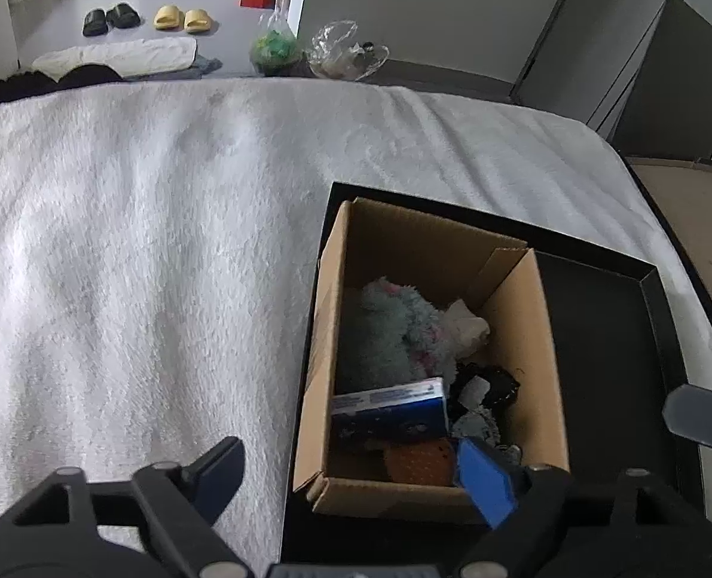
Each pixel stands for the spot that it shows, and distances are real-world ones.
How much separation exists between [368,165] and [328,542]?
1.272 ft

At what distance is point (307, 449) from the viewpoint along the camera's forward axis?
0.764ft

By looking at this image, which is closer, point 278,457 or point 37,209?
point 278,457

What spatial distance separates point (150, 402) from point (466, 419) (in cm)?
21.8

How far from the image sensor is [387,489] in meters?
0.194

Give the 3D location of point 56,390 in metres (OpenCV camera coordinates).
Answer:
(-0.229, 0.071, 0.276)

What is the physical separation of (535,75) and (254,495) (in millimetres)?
1746

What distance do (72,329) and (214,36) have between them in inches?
61.63

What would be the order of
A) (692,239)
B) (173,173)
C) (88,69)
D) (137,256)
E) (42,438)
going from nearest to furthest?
(42,438) < (137,256) < (173,173) < (692,239) < (88,69)

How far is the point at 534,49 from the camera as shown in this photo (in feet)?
4.765

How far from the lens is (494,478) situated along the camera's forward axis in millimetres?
104

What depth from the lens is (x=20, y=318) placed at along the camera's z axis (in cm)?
30.1

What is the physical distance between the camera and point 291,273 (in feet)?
1.234

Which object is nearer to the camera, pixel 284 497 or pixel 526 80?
pixel 284 497

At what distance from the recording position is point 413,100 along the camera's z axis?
1.922 ft

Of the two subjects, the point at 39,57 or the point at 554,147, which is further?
the point at 39,57

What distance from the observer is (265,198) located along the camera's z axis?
42.3 cm

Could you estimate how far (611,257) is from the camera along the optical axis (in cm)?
44.8

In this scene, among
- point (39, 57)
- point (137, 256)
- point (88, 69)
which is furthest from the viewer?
point (39, 57)

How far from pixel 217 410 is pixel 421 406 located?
14.5 cm

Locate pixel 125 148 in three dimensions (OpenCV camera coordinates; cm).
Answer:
(-26.0, -16.6, 44.0)

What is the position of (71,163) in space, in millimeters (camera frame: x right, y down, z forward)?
(-320, -151, 415)

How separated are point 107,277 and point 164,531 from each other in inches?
13.19
